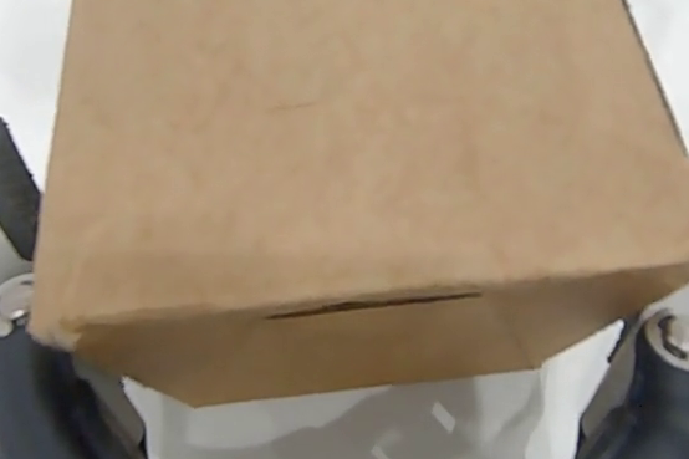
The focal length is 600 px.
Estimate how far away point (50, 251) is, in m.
0.067
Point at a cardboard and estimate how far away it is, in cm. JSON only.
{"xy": [368, 131], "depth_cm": 7.6}
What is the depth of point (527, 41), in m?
0.084
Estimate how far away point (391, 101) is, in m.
0.078
